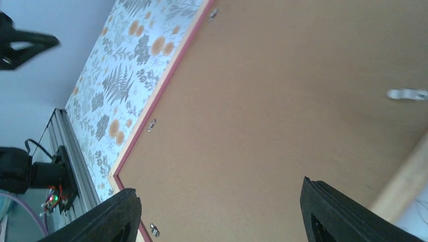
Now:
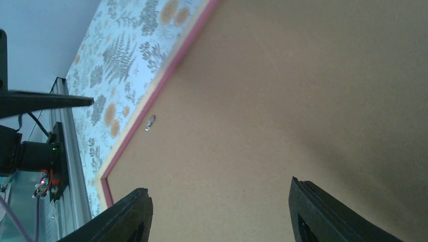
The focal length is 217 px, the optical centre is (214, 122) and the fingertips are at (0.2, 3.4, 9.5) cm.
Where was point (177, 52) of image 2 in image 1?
[168, 73]
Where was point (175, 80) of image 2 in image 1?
[170, 92]
